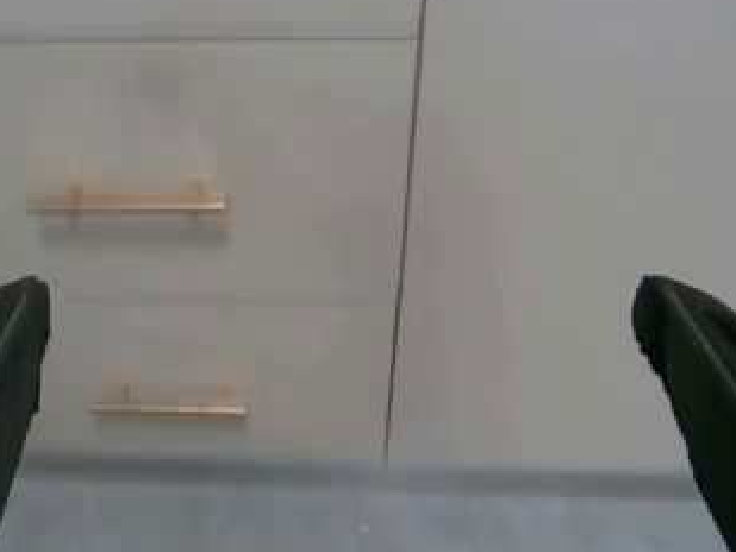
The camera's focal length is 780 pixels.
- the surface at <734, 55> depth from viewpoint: 23 in
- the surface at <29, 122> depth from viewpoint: 22 in
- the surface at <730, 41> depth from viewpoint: 22 in
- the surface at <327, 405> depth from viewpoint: 32 in
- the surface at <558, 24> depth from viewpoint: 22 in
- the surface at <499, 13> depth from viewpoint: 21 in
